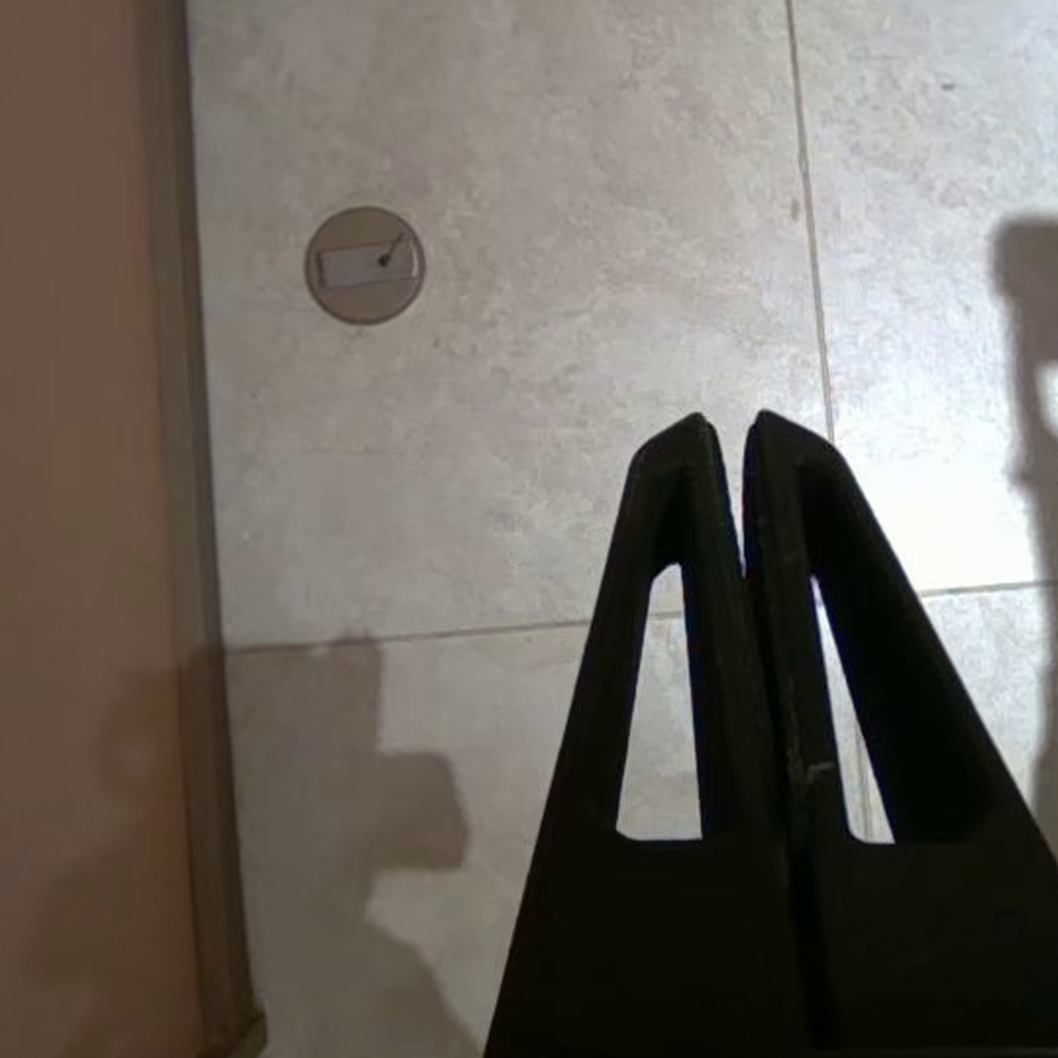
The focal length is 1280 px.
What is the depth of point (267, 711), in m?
0.62
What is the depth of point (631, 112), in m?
0.65
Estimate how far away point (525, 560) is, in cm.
62.9
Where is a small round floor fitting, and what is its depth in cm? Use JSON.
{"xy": [368, 267], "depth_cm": 64.0}
